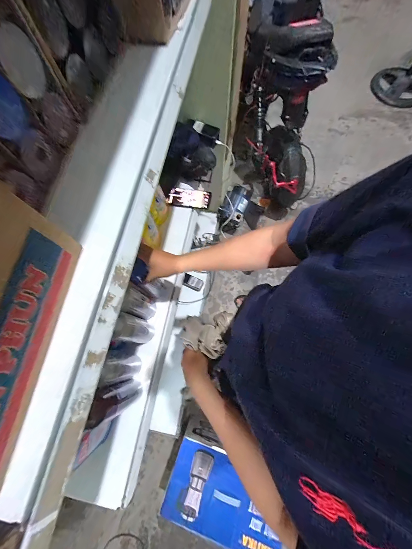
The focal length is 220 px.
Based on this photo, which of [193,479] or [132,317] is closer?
[132,317]

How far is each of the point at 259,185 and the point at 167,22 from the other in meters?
1.18

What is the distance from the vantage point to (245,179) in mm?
1767

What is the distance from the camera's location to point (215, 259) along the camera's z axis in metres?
0.43

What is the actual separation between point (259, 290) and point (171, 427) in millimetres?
936

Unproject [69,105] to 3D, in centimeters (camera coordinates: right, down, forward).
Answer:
(-20.4, -25.3, 33.1)

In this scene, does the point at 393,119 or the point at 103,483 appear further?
the point at 393,119

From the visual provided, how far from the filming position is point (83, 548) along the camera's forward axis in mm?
914

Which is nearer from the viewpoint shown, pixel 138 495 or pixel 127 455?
pixel 127 455

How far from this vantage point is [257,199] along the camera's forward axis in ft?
5.05

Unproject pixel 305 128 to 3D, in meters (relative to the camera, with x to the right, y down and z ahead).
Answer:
(0.757, -1.116, 1.711)

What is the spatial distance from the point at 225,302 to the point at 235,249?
3.011 ft

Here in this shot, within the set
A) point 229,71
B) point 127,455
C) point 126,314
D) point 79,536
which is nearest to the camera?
point 126,314

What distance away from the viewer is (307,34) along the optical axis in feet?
2.74

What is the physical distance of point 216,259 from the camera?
16.92 inches

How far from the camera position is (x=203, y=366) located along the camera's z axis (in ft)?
1.33

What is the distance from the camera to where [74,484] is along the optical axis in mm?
519

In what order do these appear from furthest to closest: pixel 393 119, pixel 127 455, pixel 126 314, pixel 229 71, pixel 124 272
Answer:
pixel 393 119
pixel 229 71
pixel 127 455
pixel 126 314
pixel 124 272

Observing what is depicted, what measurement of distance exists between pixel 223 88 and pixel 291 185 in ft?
1.91

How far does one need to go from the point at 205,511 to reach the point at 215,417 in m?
0.69

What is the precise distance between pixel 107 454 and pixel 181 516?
388 millimetres

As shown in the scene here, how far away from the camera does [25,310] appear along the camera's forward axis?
0.694ft

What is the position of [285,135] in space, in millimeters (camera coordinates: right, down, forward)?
(413, -725, 1165)
